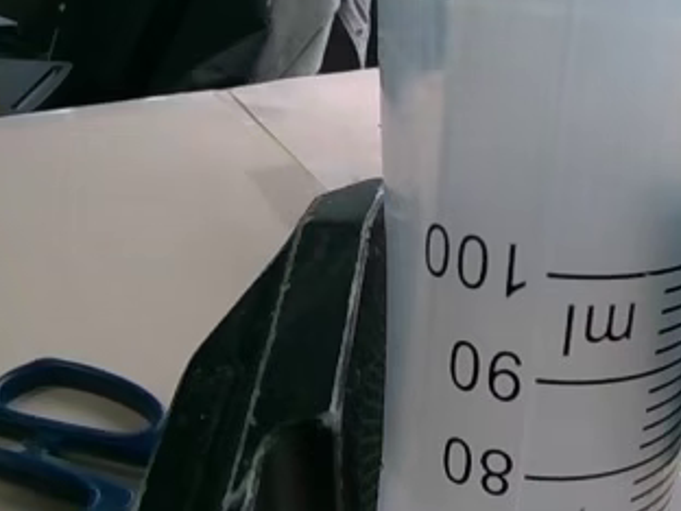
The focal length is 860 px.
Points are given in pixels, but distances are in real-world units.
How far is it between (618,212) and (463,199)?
0.014 metres

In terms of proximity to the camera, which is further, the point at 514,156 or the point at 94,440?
the point at 94,440

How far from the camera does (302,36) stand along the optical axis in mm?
814

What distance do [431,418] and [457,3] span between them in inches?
1.60

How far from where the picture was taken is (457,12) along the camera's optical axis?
0.074 metres

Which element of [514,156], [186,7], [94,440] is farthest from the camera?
[186,7]

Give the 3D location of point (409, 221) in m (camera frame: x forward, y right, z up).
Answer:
(0.084, 0.007, 0.003)

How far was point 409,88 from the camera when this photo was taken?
0.264 ft

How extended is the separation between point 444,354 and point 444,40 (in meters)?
0.030

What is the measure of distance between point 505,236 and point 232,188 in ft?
1.326

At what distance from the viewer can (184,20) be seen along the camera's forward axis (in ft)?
2.747

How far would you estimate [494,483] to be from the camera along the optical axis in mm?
86

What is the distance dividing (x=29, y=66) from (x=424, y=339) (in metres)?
0.911

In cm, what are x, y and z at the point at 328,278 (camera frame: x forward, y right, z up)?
(7.8, -0.1, -0.2)

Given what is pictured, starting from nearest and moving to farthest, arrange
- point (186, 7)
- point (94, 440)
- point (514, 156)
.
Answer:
1. point (514, 156)
2. point (94, 440)
3. point (186, 7)

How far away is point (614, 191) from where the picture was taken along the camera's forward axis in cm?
7.4

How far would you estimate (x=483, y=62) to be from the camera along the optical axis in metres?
0.074

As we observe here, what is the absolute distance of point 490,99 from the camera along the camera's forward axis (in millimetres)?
75

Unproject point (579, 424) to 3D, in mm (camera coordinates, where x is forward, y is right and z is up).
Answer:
(81, 23, -16)

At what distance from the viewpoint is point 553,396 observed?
0.263 feet

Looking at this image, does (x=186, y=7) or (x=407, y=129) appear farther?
(x=186, y=7)
